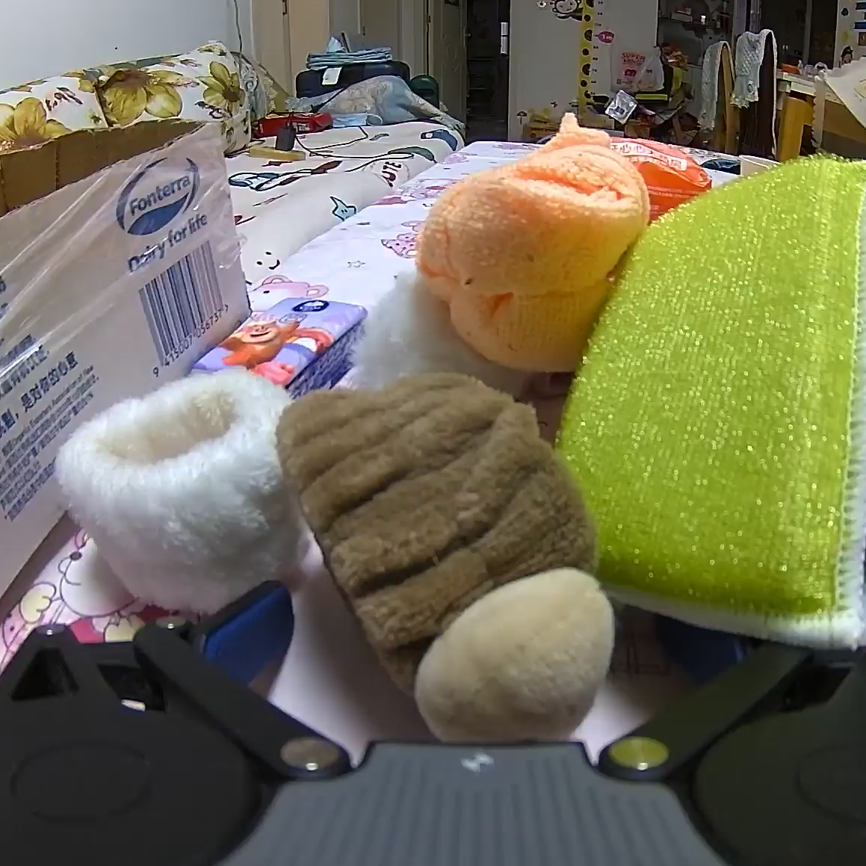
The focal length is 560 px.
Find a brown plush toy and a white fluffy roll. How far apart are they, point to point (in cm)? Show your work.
Brown plush toy: at (451, 527), depth ≈ 8.8 cm
White fluffy roll: at (173, 479), depth ≈ 10.9 cm
Difference across the image ≈ 6.2 cm
Depth difference = 10.9 - 8.8 = 2.1 cm
Straight-line distance = sqrt(difference across the image^2 + depth difference^2) = sqrt(6.2^2 + 2.1^2) = 6.5 cm
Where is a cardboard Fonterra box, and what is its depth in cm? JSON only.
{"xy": [87, 294], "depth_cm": 13.2}
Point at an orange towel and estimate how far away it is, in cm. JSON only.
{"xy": [522, 246], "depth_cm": 13.8}
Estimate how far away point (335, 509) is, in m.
0.092
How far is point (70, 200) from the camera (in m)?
0.114
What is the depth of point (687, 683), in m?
0.122
